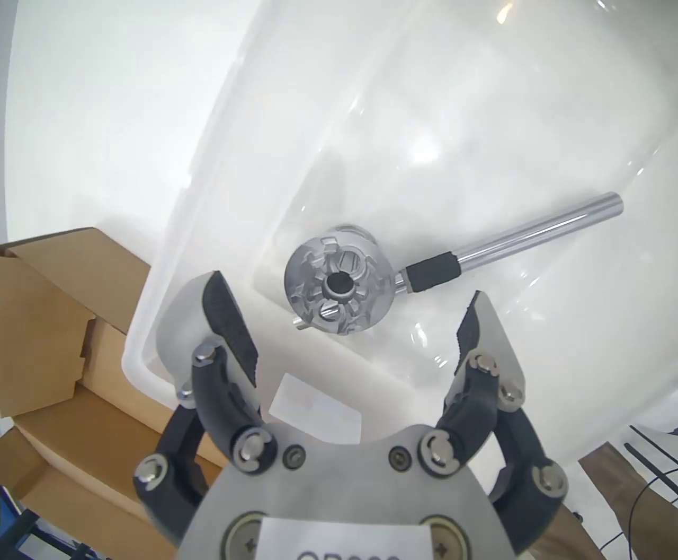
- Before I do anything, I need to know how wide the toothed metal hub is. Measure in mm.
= 55
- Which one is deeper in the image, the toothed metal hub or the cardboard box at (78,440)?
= cardboard box
